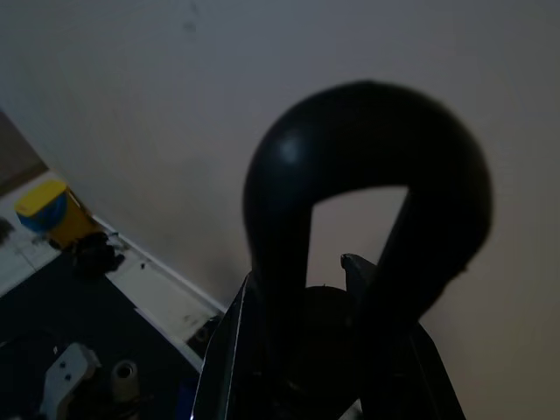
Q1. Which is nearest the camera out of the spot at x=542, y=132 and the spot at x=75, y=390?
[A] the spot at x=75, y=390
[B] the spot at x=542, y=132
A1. B

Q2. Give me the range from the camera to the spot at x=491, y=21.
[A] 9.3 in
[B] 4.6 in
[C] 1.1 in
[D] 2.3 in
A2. A

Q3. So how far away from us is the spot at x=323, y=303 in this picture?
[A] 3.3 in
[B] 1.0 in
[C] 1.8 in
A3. A

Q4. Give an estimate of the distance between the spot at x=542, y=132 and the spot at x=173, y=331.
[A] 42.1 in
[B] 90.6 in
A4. A

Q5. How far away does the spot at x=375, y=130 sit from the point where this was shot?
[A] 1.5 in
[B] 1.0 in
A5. A

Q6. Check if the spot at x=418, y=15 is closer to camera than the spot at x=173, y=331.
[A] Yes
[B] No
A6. A

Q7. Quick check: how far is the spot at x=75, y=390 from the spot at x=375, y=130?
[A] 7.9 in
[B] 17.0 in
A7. B

